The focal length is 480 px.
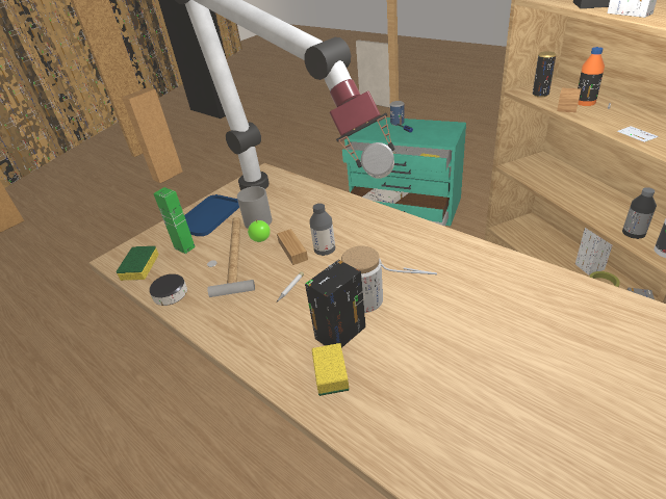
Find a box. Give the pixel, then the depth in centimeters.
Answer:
(174, 219), 125.2 centimeters

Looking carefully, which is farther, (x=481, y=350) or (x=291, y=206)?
(x=291, y=206)

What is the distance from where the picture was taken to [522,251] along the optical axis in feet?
6.138

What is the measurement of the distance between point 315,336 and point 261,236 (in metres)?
0.390

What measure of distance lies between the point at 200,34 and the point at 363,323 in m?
0.905

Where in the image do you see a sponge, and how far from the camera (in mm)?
(137, 263), 1254 mm

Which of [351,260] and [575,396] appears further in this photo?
[351,260]

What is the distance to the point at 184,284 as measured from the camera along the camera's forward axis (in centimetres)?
117.6

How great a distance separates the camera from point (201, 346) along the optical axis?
3.418 feet

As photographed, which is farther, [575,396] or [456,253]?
[456,253]

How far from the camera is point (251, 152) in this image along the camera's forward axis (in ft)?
4.853

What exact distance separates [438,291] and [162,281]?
2.191ft

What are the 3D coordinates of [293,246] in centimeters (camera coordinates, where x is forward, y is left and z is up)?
(124.2, 10.1, 0.7)

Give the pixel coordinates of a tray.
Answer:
(210,214)

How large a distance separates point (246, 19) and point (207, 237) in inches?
23.06

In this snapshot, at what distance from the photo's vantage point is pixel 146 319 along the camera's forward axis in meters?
2.230

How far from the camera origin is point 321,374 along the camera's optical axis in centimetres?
90.5

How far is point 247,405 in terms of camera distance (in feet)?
5.905

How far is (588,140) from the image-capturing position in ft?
5.482

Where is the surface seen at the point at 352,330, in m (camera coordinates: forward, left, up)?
(1.000, -0.040, -0.169)
